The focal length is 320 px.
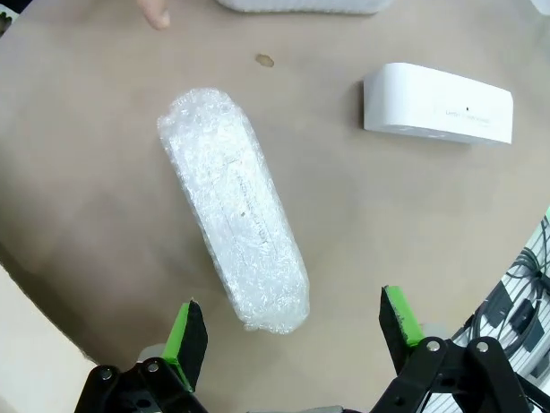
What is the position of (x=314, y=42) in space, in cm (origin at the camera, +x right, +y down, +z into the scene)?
(3.6, -14.7, 26.5)

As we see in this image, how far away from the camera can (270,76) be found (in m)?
0.27

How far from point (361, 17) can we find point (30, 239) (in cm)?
38.8

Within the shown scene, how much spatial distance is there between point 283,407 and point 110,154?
310 millimetres

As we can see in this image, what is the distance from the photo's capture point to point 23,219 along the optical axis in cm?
25.1

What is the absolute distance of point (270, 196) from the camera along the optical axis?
20.2cm

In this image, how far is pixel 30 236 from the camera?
254 millimetres

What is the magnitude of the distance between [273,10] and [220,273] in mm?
228

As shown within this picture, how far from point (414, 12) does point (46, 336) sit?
16.67 inches

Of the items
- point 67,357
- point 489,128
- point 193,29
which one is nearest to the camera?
point 67,357

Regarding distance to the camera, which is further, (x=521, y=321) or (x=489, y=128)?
(x=521, y=321)

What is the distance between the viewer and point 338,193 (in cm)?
28.4

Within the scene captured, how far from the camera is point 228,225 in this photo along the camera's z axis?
0.654ft

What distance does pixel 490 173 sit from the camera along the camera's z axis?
0.30 metres

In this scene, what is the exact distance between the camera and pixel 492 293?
475 mm

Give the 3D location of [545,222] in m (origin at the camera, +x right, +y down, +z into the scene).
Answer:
(0.550, 0.031, 0.494)

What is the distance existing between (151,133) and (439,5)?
0.33m

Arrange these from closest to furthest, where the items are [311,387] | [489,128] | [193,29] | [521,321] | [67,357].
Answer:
[67,357], [489,128], [193,29], [311,387], [521,321]

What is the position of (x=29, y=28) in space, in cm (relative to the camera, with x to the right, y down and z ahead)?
(-25.3, -18.5, 22.6)

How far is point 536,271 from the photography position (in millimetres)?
493

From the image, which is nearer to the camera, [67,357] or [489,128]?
[67,357]

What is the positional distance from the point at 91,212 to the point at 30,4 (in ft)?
0.80

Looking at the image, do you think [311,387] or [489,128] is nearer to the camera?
[489,128]
